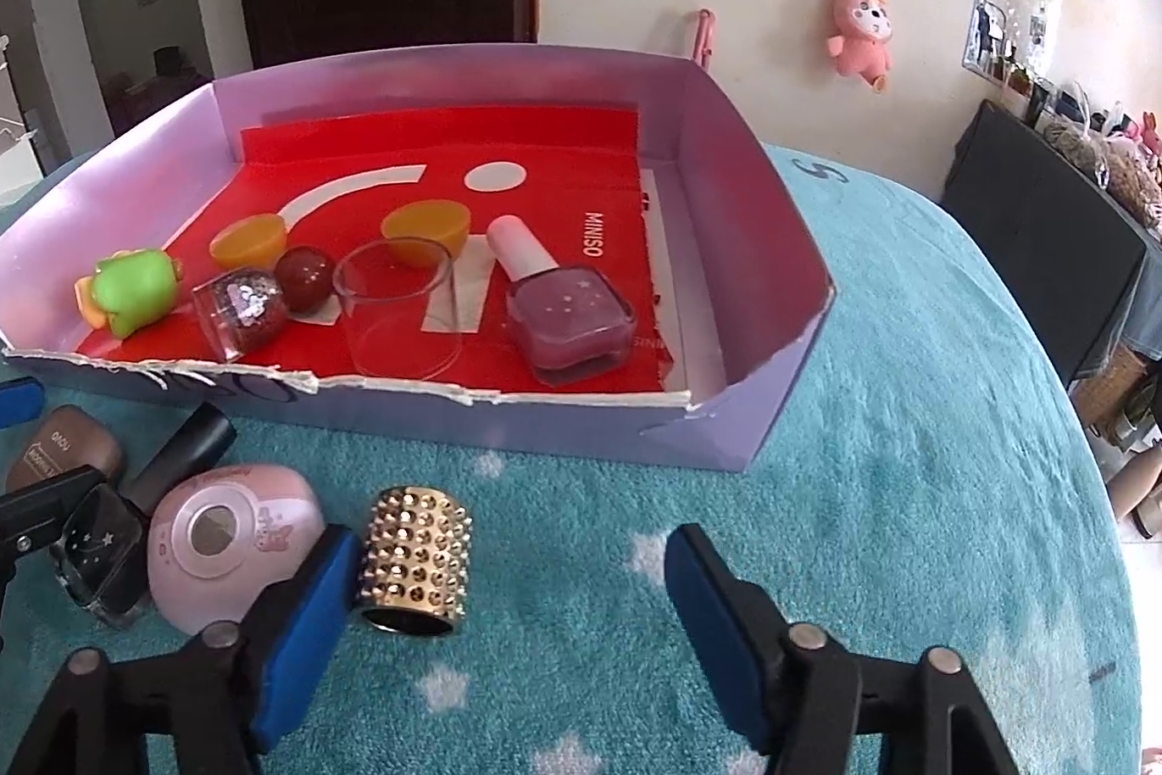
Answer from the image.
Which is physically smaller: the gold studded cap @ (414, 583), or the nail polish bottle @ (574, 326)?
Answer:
gold studded cap
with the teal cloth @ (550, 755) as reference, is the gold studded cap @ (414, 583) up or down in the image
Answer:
up
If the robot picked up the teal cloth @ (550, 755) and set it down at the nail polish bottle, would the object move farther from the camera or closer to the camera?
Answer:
farther
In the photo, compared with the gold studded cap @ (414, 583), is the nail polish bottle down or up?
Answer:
up
